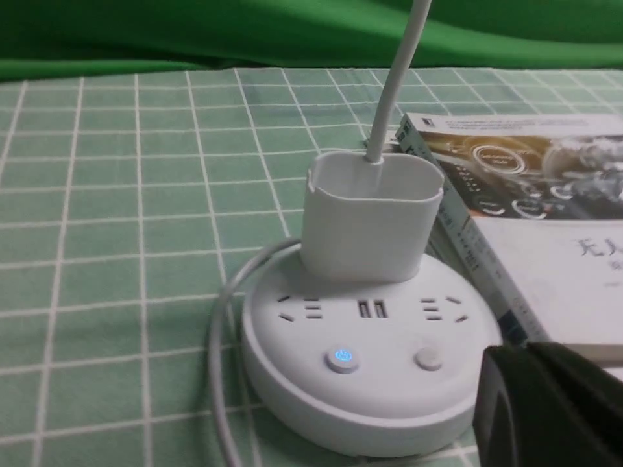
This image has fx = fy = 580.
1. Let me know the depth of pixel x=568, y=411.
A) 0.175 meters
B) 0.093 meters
B) 0.093 meters
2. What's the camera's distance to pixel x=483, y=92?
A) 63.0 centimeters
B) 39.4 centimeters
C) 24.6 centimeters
A) 63.0 centimeters
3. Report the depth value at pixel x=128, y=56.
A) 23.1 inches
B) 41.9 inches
A) 23.1 inches
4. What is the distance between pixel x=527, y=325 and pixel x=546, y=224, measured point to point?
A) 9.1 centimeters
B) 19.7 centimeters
A) 9.1 centimeters
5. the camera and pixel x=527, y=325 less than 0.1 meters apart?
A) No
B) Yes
A) No
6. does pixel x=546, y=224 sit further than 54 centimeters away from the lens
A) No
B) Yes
A) No
